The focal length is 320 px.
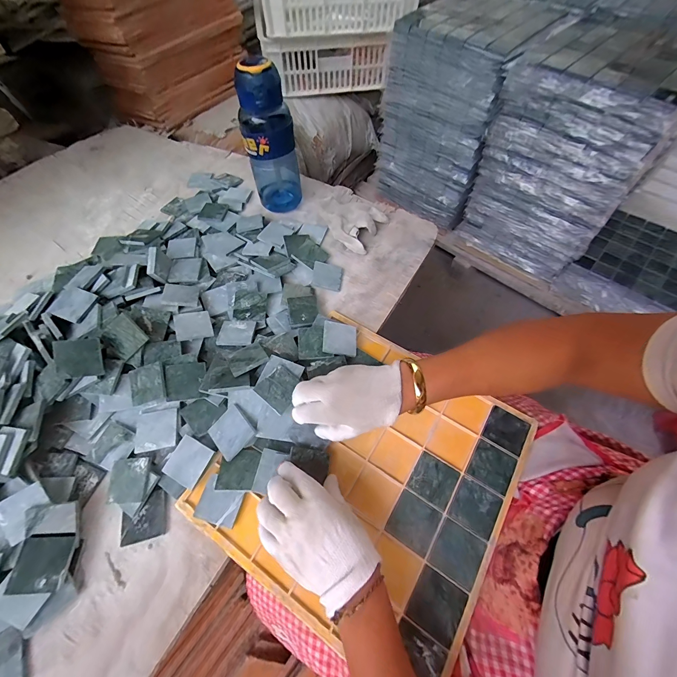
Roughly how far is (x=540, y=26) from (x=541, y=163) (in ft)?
1.27

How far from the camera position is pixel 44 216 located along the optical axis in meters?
0.64

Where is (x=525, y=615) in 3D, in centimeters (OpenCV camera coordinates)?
(17.1, 25.4, 29.0)

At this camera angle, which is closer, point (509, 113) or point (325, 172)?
point (509, 113)

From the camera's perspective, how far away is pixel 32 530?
34.2 cm

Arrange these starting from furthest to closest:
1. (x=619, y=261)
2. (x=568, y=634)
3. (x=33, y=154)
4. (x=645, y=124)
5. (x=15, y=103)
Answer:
(x=15, y=103) > (x=619, y=261) > (x=33, y=154) > (x=645, y=124) > (x=568, y=634)

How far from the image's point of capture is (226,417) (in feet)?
1.28

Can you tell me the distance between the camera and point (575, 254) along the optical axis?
2.855 ft

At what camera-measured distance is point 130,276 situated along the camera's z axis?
1.546 ft

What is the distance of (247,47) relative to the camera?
1.20 m

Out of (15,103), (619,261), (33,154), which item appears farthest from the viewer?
(15,103)

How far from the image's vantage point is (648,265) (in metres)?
0.87

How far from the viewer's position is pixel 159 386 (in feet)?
1.32

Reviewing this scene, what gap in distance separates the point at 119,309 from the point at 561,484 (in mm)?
603

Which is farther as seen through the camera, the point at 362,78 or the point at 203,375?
the point at 362,78

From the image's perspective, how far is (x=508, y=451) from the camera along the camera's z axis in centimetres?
38.7

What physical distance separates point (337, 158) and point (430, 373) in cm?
90.5

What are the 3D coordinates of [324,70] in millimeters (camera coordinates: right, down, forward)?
(-39, -749, 884)

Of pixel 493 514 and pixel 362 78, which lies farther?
pixel 362 78

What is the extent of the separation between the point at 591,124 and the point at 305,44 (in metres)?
0.70

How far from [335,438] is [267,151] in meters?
0.45

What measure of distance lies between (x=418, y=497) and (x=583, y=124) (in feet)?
2.72

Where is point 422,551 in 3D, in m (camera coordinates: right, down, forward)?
(0.091, 0.231, 0.343)
